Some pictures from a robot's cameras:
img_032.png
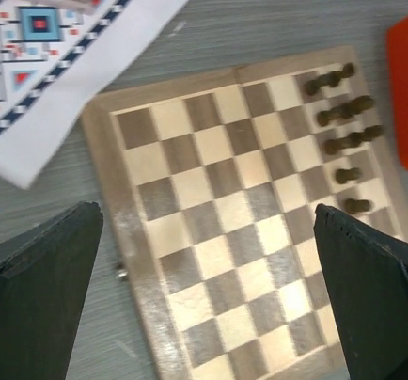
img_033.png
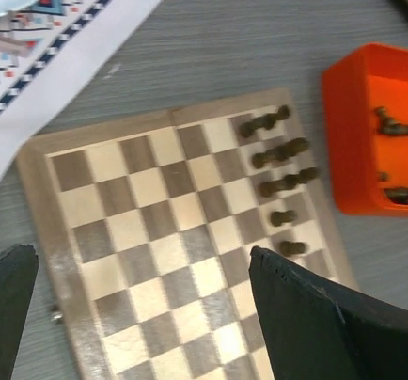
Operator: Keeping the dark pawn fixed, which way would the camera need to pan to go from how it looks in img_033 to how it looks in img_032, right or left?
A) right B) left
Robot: B
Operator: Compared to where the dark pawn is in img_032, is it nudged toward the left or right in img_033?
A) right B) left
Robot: B
